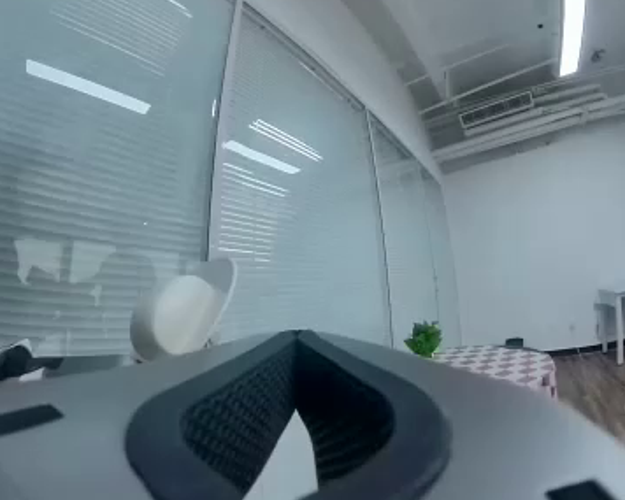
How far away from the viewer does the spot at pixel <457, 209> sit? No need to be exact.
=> Roughly 337 cm from the viewpoint.
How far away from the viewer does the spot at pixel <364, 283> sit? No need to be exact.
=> Roughly 132 cm from the viewpoint.
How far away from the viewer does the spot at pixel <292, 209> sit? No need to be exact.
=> Roughly 97 cm from the viewpoint.
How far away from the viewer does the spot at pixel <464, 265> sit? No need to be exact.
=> Roughly 326 cm from the viewpoint.
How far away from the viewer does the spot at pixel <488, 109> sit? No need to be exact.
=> Roughly 245 cm from the viewpoint.
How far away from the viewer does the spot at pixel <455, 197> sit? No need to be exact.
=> Roughly 340 cm from the viewpoint.
